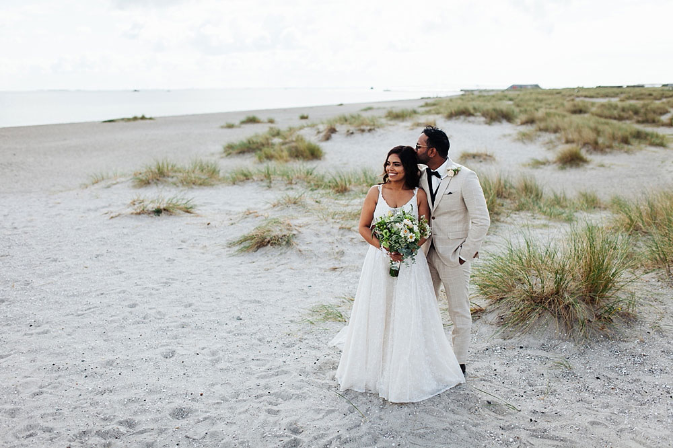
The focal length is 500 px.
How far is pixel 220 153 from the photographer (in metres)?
17.5

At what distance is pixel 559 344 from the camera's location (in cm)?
438

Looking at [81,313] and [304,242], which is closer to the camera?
[81,313]

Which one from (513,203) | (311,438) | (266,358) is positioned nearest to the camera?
(311,438)

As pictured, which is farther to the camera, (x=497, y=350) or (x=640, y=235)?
(x=640, y=235)

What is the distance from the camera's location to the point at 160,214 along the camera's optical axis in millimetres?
8852

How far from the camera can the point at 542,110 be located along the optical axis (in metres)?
21.9

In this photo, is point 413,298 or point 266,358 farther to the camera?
point 266,358

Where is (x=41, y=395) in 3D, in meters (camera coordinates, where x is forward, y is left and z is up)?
(3.76, 2.20, -1.28)

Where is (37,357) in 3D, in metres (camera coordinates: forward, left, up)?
(4.33, 2.57, -1.15)

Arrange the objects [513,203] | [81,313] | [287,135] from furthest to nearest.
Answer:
[287,135], [513,203], [81,313]

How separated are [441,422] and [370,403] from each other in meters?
0.51

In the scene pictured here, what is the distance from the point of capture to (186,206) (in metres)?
9.16

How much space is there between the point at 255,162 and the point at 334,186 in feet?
17.4

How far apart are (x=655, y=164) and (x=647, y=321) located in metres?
10.9

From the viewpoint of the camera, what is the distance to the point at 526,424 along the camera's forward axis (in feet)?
11.1

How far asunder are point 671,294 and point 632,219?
2146 millimetres

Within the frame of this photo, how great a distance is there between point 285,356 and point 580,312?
262 centimetres

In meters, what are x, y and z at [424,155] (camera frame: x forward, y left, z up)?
(3.45, -0.60, 0.47)

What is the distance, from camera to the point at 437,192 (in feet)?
11.5

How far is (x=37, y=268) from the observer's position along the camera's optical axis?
260 inches

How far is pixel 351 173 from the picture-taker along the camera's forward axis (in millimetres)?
12039

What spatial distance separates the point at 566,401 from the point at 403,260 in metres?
1.61
